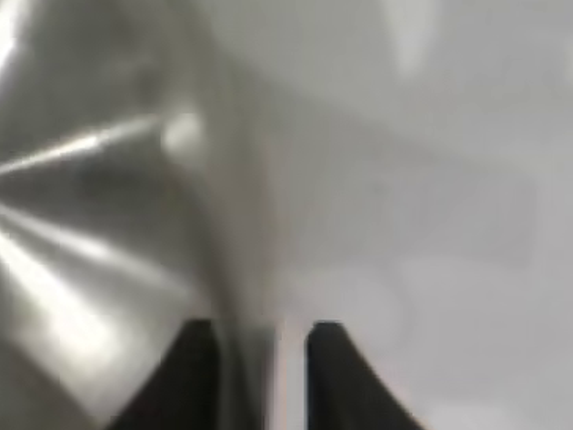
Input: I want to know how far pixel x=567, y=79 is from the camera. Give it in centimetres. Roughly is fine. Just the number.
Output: 16
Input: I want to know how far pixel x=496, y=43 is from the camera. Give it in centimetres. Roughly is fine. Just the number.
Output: 16
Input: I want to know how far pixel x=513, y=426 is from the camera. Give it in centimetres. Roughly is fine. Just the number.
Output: 19
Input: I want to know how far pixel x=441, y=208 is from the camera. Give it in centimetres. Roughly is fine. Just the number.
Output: 18
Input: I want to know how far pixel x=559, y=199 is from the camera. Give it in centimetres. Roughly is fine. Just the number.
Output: 17
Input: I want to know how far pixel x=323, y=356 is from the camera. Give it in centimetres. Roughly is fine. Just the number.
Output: 11
